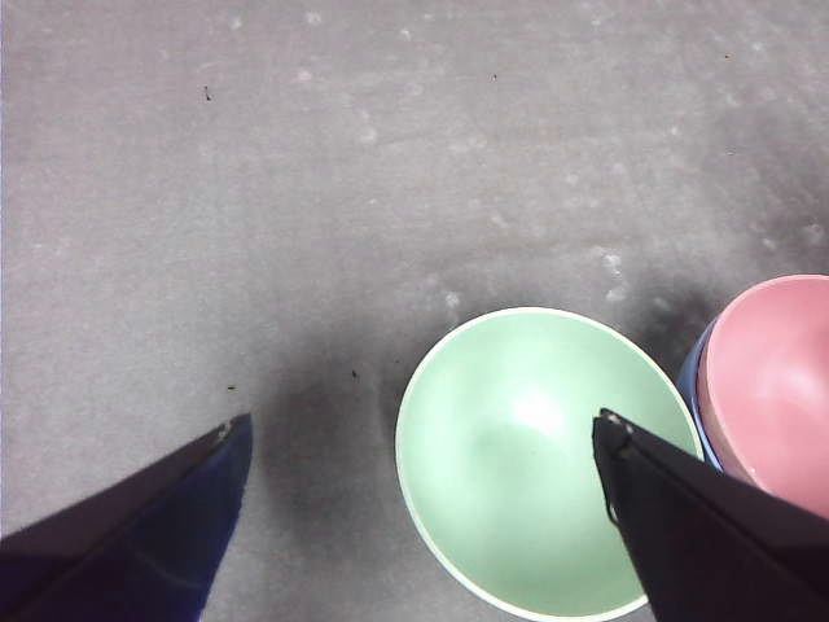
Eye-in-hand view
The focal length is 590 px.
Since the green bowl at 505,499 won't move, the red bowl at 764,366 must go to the left in the image to meet it.
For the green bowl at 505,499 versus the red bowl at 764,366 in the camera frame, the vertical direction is down.
